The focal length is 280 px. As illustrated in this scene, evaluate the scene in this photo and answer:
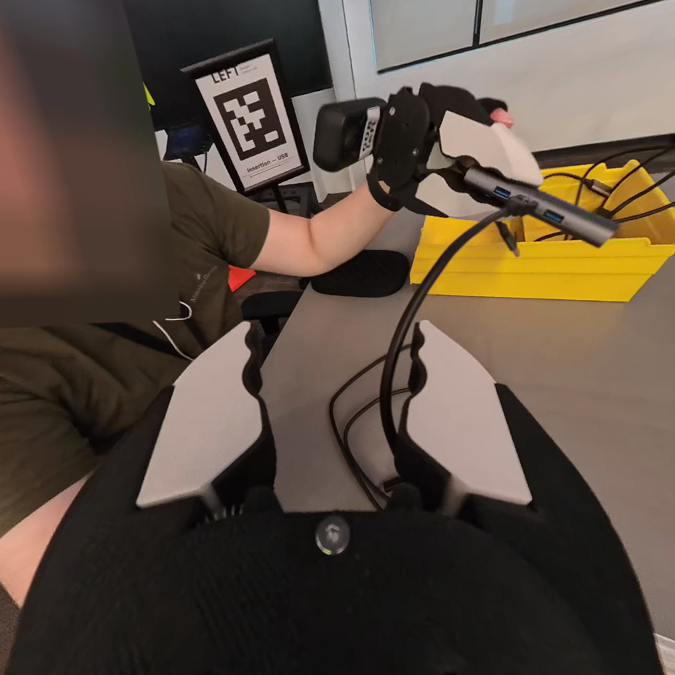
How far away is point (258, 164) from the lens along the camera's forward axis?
860 mm

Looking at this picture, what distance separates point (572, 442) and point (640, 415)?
7.6cm

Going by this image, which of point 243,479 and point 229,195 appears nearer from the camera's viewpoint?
point 243,479

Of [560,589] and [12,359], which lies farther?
[12,359]

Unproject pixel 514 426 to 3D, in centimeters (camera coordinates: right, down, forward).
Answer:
(4.7, 2.4, 7.6)

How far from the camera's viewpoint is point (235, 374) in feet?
0.306

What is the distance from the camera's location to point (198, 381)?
9.1 centimetres

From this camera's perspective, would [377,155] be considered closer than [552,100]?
Yes

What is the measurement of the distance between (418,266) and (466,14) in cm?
265.5

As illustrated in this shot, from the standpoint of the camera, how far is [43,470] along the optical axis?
23.4 centimetres

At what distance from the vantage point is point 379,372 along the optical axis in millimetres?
399

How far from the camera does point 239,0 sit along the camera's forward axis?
1.016 m

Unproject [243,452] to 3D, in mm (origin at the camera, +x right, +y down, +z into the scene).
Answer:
(-23, 28, 69)

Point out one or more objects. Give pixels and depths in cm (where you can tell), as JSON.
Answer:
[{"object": "usb cable", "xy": [389, 370]}, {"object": "yellow bin", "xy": [529, 270], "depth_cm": 38.1}, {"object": "black plug", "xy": [520, 203], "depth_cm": 19.9}]

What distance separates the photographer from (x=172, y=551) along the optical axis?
0.048m

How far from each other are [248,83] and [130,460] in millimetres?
977

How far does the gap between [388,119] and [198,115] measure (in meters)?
1.568

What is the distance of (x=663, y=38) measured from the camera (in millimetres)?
1719
